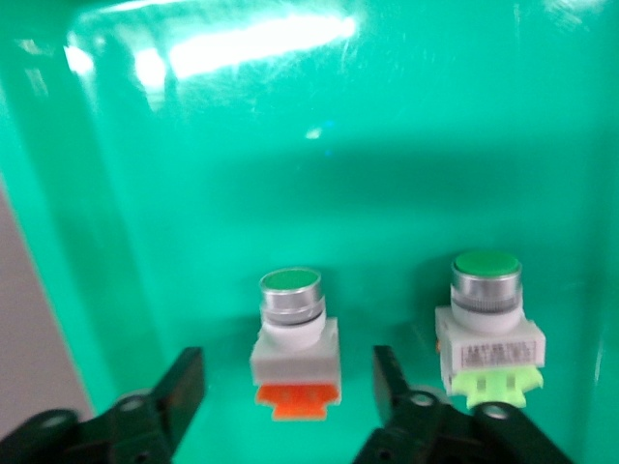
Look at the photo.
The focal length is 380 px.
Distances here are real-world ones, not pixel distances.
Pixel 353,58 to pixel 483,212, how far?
My estimate is 3.3 inches.

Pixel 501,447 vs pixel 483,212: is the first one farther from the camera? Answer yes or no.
no

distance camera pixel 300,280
Somewhere near 6.4 inches.

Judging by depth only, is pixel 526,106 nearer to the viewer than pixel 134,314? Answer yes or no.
yes

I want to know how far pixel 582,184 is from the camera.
Approximately 6.1 inches.

